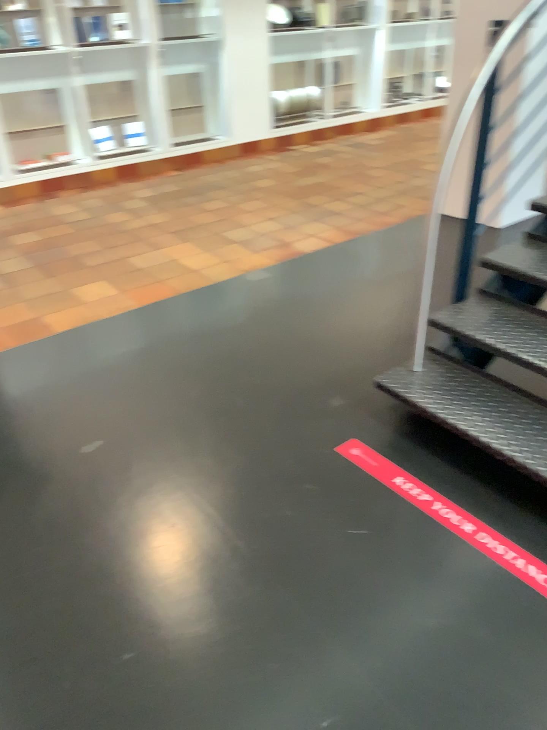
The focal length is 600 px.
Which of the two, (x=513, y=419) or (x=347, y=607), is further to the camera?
(x=513, y=419)

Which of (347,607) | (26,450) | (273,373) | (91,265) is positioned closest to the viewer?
(347,607)

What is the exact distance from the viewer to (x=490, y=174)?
4223mm

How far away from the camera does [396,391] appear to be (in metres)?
2.29

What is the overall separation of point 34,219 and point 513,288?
12.9 ft

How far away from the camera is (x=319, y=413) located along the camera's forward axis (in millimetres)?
2473

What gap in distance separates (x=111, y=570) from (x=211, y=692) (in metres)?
0.50

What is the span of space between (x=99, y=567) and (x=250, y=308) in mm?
1840

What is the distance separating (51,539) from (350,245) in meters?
2.91

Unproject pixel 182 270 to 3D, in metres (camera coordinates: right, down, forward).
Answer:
(-0.58, -0.55, 3.85)

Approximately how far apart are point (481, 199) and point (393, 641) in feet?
11.1

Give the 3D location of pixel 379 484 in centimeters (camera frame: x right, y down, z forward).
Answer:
(37, 44, 209)

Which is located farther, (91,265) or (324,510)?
(91,265)

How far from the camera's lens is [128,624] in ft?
5.39

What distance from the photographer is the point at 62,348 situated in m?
3.02

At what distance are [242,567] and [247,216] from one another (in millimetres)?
3449

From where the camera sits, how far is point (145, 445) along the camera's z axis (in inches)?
91.9

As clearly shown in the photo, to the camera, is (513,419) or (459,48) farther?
(459,48)

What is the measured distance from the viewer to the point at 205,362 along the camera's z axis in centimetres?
287

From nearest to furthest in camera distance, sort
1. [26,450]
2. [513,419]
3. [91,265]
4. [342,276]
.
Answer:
[513,419] → [26,450] → [342,276] → [91,265]

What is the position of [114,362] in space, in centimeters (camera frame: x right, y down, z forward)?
(-76, 2, 289)

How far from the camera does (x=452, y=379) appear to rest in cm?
237

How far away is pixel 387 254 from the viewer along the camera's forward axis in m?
4.01
